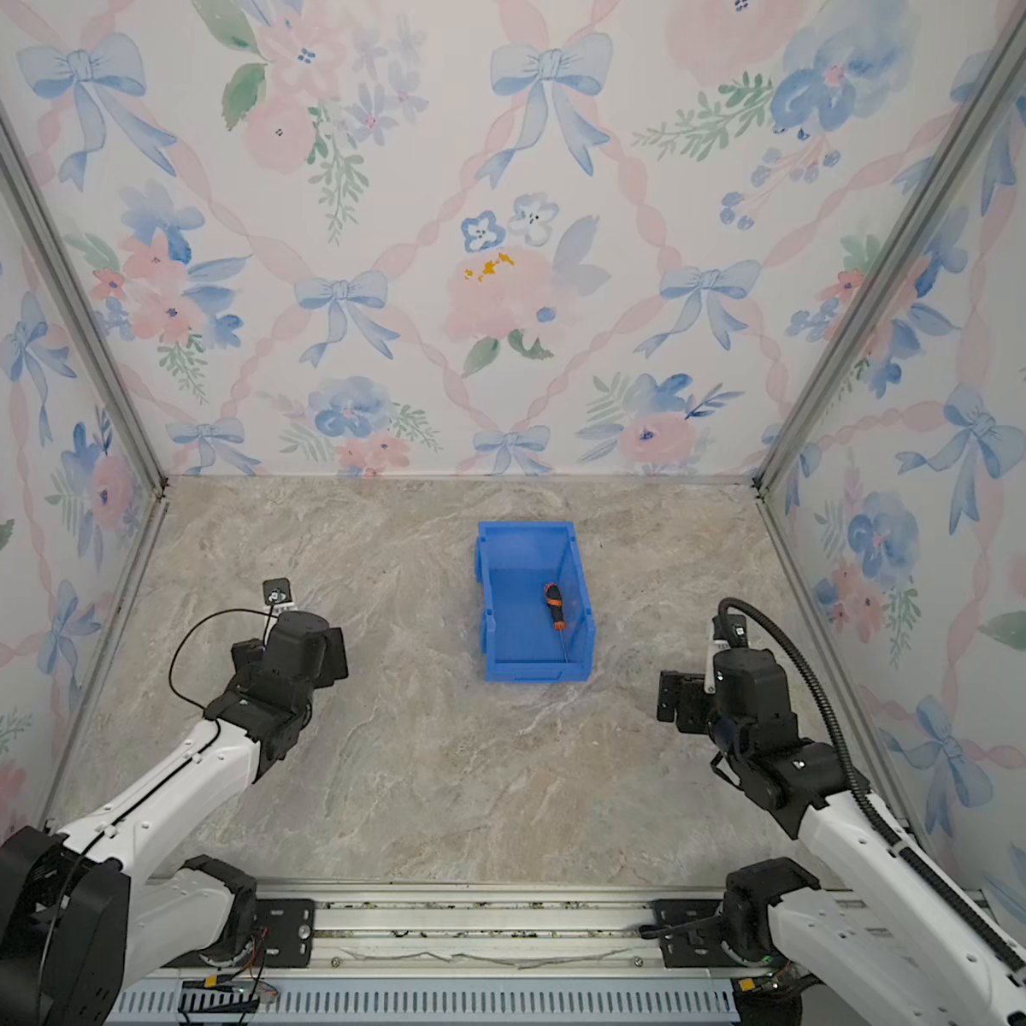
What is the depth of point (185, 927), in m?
0.59
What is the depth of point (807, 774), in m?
0.57
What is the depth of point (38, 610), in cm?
91.4
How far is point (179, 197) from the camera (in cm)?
86.5
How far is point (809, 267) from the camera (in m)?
0.94
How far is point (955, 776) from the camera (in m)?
0.82
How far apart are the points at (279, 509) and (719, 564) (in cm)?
78.7
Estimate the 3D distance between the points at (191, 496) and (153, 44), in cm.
68.6
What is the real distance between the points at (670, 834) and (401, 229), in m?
0.90
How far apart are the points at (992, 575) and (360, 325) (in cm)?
91.0
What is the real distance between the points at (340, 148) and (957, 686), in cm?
105.3
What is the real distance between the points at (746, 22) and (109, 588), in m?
1.20
